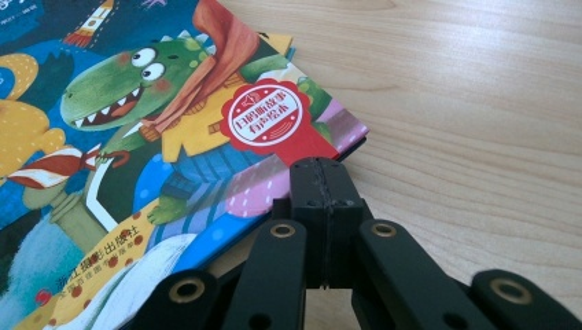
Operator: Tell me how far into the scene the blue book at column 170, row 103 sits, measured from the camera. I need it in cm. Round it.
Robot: 14 centimeters
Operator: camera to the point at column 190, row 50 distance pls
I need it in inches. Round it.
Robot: 6 inches
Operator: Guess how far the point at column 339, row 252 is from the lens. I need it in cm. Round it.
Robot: 8 centimeters
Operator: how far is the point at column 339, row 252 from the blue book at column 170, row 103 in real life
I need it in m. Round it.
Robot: 0.11 meters
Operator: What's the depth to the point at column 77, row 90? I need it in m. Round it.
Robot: 0.16 meters
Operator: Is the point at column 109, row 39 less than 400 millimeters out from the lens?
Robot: yep
